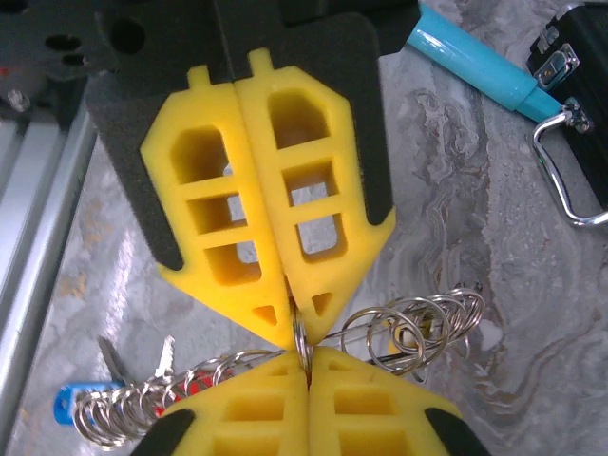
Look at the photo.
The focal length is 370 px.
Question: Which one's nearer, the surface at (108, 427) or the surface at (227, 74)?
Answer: the surface at (227, 74)

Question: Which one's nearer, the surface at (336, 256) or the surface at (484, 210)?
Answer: the surface at (336, 256)

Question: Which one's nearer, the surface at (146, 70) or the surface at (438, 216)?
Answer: the surface at (146, 70)

